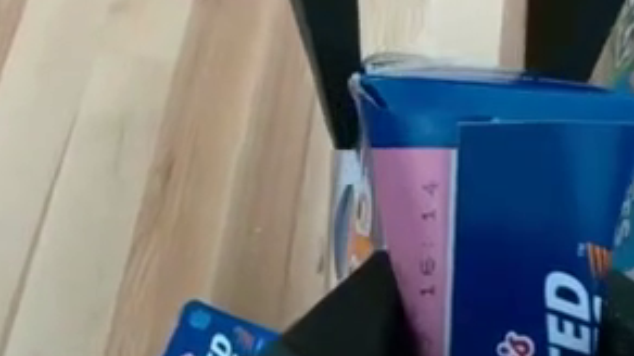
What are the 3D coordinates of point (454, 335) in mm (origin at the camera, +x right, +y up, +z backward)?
(17, -19, -82)

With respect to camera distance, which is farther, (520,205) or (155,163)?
(155,163)

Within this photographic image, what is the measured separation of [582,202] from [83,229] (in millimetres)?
318

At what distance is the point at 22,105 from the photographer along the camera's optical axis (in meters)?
0.384

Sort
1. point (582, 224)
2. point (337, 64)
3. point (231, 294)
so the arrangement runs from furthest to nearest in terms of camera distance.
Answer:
point (231, 294) > point (337, 64) > point (582, 224)

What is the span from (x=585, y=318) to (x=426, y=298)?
0.063ft

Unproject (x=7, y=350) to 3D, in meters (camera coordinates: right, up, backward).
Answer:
(-0.141, -0.080, -0.346)

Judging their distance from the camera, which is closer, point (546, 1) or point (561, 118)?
point (561, 118)

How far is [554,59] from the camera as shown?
153 millimetres

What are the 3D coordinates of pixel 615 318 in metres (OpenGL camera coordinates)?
(0.035, -0.017, -0.079)

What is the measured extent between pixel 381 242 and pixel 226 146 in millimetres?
286

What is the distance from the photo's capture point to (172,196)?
368 mm

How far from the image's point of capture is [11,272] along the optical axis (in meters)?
0.357

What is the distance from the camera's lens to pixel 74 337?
1.141ft

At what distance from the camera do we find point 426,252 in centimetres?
8.5

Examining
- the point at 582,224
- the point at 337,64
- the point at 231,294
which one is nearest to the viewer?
the point at 582,224

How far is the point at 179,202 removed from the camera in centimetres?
36.7

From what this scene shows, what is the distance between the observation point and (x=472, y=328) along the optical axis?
0.082m

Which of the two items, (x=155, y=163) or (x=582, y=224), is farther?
(x=155, y=163)

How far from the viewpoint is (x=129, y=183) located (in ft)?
1.214

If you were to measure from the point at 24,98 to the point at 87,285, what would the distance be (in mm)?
106
